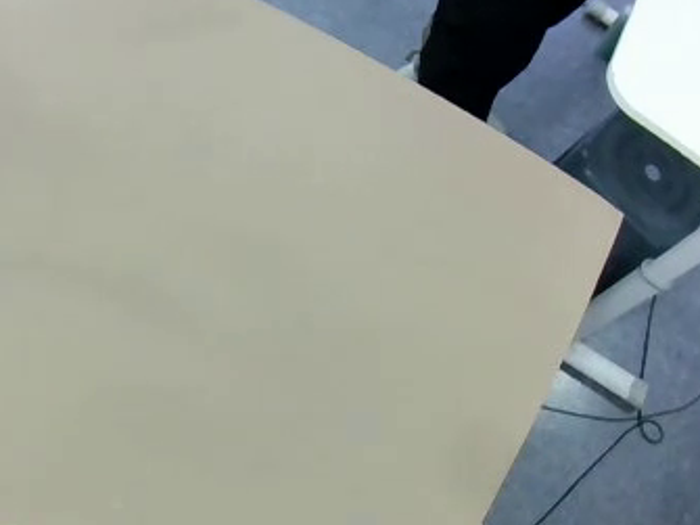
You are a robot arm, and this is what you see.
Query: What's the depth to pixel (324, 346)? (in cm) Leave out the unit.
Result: 65.9
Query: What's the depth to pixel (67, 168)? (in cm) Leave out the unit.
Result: 67.5
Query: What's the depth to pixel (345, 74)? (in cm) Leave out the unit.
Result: 76.5
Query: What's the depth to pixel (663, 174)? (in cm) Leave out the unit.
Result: 136.7
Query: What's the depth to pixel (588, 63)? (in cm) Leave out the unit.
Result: 199.0
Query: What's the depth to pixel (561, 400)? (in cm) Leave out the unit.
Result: 162.7
